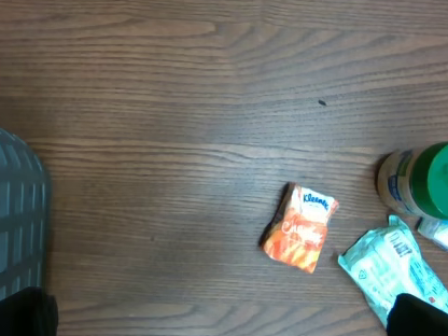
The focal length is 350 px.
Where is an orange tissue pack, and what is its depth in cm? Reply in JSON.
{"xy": [302, 226], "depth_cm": 32.5}
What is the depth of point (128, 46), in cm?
34.9
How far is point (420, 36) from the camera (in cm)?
36.1
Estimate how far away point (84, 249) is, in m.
0.350
